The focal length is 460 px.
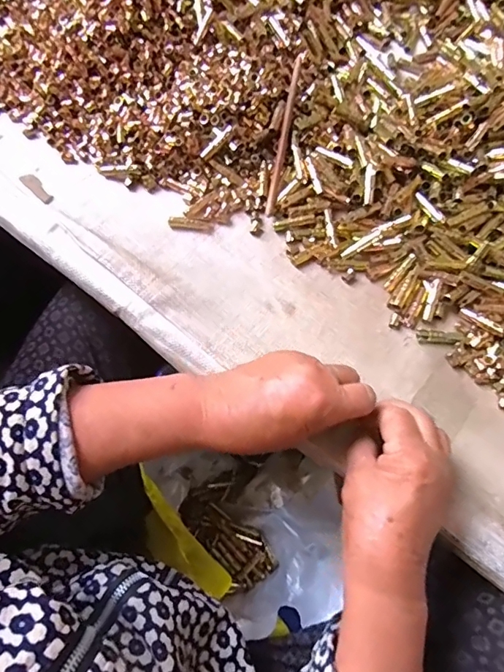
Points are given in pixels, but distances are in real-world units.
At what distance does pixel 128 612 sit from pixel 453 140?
49.6 centimetres

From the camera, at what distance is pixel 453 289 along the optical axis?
41.4cm

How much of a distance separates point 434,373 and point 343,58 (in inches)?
15.27

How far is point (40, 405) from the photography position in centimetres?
29.9

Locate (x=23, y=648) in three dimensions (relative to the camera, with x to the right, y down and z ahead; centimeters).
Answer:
(-10.8, 14.8, 21.9)

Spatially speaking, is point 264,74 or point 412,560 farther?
point 264,74

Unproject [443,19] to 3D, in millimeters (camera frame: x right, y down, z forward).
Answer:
(234, -386, 565)

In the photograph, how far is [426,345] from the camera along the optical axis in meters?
0.402

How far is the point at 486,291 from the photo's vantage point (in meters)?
0.416

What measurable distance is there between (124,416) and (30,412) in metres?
0.060

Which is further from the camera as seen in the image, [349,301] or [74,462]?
[349,301]

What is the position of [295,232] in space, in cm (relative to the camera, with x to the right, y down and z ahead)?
(4.1, -9.8, 44.1)

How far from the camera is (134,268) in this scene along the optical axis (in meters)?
0.414

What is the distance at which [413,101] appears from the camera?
492mm

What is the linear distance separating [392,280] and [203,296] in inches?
6.78

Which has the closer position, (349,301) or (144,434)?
(144,434)

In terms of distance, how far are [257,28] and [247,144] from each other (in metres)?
0.149

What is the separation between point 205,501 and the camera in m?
0.635

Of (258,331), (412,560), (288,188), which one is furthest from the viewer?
(288,188)

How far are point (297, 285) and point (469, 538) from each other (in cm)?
24.3

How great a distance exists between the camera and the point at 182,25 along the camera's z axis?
0.515 m

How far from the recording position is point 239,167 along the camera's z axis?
466mm

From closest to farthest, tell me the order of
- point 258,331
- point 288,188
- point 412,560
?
point 412,560 → point 258,331 → point 288,188
